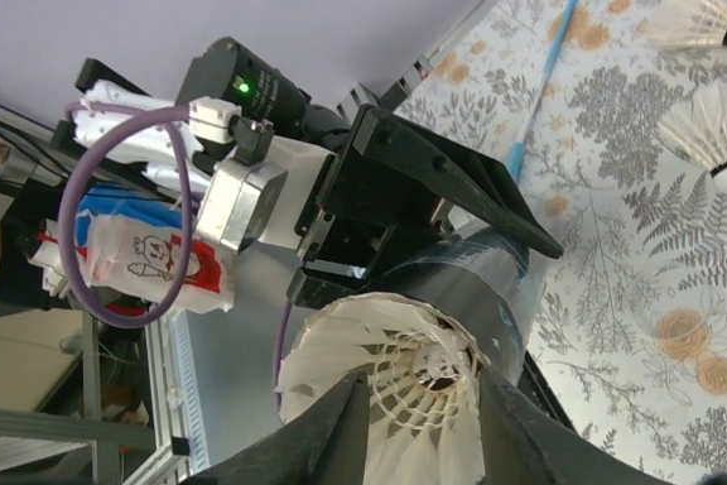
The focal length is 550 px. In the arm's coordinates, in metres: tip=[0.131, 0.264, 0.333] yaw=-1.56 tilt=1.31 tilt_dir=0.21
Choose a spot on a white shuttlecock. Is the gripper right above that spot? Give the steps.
White shuttlecock: pixel (379, 334)
Going straight down, the gripper lands at: (463, 388)
Gap right in the image ≈ -0.013 m
Gap up in the image ≈ 0.014 m
Image right, in the arm's axes = (cos(yaw), sin(yaw)) = (cos(-1.56), sin(-1.56)) = (0.011, -1.000)
Image up, in the arm's axes = (-sin(yaw), cos(yaw)) = (1.000, 0.011)
Move = gap right * image right + gap up * image up = -0.013 * (0.011, -1.000) + 0.014 * (1.000, 0.011) = (0.014, 0.013) m
New position = tip + move = (0.131, 0.264) + (0.014, 0.013) = (0.145, 0.277) m
Length of the move = sqrt(0.014^2 + 0.013^2) = 0.019 m
Lined up (within 0.02 m)? 0.019 < 0.02, so yes
